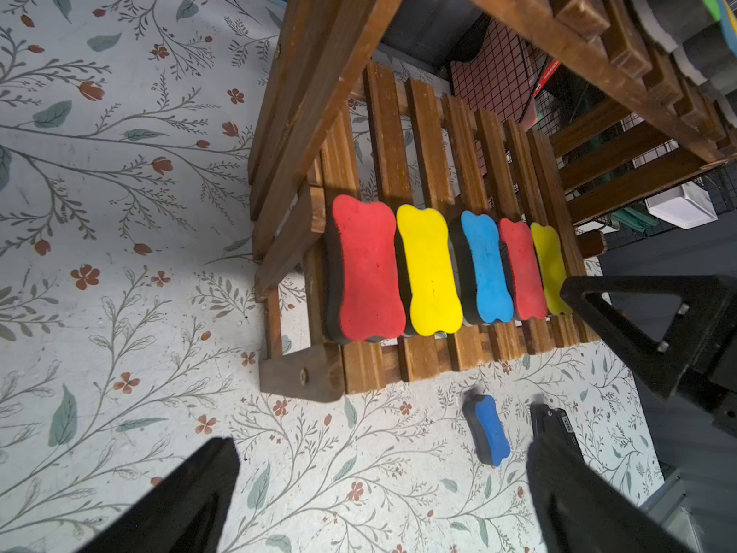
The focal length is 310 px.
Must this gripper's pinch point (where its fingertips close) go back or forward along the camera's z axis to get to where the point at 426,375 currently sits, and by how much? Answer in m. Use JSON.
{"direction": "forward", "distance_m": 0.082}

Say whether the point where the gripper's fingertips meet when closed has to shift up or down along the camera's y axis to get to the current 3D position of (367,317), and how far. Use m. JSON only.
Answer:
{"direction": "up", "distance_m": 0.032}

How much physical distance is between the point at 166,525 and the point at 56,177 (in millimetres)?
282

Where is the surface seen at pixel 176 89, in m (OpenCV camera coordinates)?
(-0.182, -0.166, 0.298)

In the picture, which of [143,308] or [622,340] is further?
[143,308]

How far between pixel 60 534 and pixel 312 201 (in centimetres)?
24.9

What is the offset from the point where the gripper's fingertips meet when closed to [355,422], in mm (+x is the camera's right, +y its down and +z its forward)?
(-15, 82, 206)

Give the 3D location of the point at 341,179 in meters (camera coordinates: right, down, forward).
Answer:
(-0.016, -0.053, 0.181)

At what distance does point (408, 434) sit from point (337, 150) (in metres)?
0.272

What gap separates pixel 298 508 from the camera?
0.259m

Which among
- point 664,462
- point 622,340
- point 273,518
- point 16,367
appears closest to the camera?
point 622,340

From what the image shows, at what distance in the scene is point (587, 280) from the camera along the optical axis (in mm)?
199

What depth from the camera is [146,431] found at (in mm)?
226

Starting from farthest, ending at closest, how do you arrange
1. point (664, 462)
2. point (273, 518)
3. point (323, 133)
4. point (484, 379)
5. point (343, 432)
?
point (664, 462) > point (484, 379) > point (343, 432) > point (273, 518) > point (323, 133)

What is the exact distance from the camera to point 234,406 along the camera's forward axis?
256mm

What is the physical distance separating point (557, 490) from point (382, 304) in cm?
9.3

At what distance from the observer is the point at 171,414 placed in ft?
0.772

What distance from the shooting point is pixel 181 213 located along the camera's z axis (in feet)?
0.897

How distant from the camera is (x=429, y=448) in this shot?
332mm

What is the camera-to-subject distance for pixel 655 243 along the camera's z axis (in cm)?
60.0

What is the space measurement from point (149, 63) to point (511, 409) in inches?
21.29

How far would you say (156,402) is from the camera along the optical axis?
23.3cm

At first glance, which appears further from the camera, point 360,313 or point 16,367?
point 16,367

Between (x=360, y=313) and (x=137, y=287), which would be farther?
(x=137, y=287)

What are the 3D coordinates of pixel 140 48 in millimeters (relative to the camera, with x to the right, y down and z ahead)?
(-210, -197, 291)

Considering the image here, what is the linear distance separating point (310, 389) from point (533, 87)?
0.438 m

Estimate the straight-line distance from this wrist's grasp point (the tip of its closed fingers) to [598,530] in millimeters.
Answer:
56
